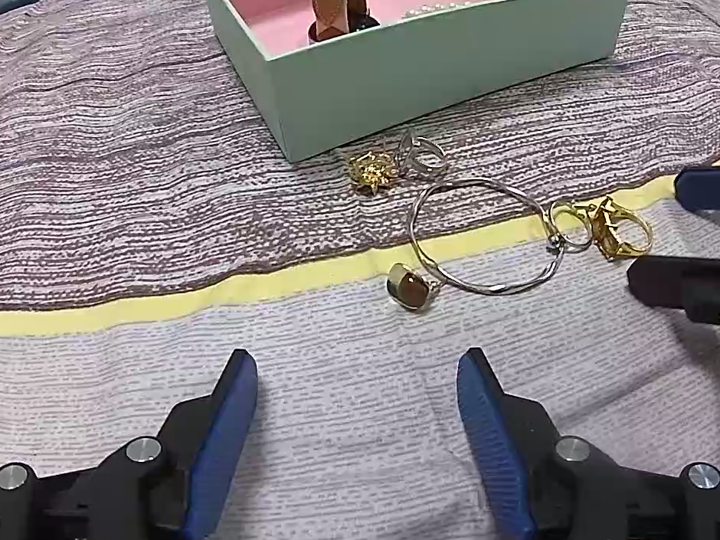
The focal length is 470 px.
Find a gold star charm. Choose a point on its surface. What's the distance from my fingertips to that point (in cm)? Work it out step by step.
Where the fingertips would meet: at (353, 359), depth ≈ 13.1 cm
Gold star charm: at (371, 171), depth ≈ 17.5 cm
Forward = object depth - fingertip depth = 17.5 - 13.1 = 4.4 cm
Right of the fingertips ≈ 0.6 cm
Down from the fingertips ≈ -5.9 cm
Distance = √(forward² + right² + down²) = √(4.4² + 0.6² + (-5.9)²) = 7.4 cm
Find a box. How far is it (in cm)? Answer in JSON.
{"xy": [545, 9], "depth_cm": 18.3}
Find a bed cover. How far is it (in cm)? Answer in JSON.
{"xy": [26, 241], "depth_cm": 15.7}
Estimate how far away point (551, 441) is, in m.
0.072
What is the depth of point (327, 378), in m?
0.126
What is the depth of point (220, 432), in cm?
8.6
